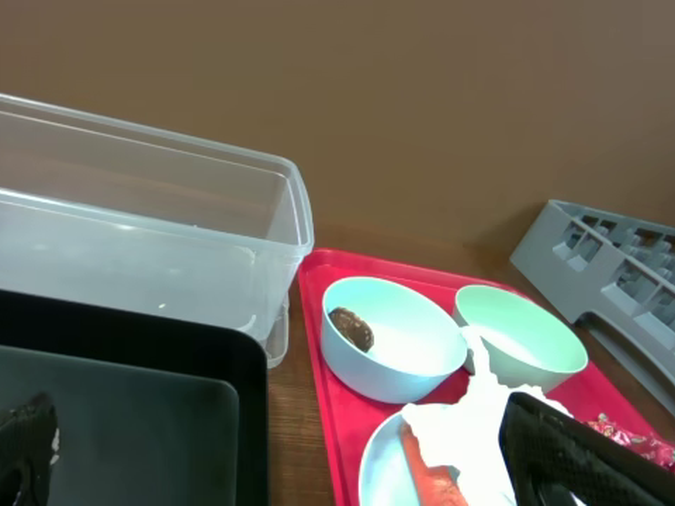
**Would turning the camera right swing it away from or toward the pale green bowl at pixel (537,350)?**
toward

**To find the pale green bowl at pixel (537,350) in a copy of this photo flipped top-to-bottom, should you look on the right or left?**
right

